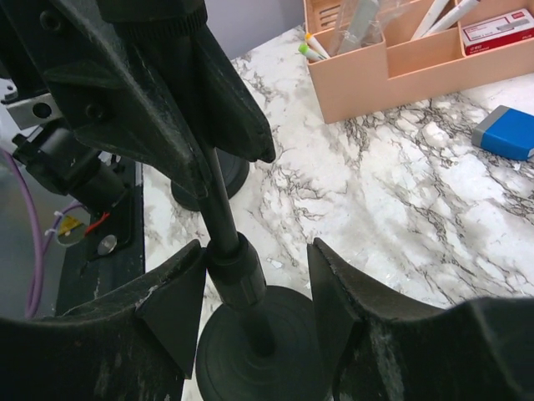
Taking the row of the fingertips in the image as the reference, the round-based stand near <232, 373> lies below it.
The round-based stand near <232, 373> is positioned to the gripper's left.
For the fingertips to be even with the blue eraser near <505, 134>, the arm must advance 6 in.
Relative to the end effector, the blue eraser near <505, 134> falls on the right.
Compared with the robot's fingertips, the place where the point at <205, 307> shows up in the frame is lower.
